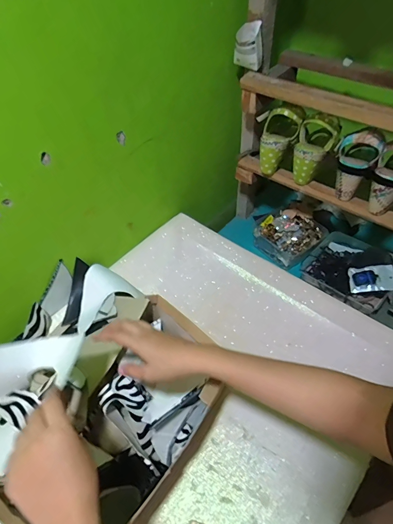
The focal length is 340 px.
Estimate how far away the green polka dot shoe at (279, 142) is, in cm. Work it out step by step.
Edge pixels: (295, 106), (265, 177)
Actual size across the view: about 17.4 cm
Size in the image = sqrt((295 - 265)^2 + (177 - 106)^2) = 77 px
Depth = focal length * actual size / size in the image = 340 * 17.4 / 77 = 76.8 cm
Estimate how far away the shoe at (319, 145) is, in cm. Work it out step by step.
Edge pixels: (325, 113), (302, 186)
Actual size across the view: about 16.5 cm
Size in the image = sqrt((325 - 302)^2 + (186 - 113)^2) = 77 px
Depth = focal length * actual size / size in the image = 340 * 16.5 / 77 = 72.9 cm
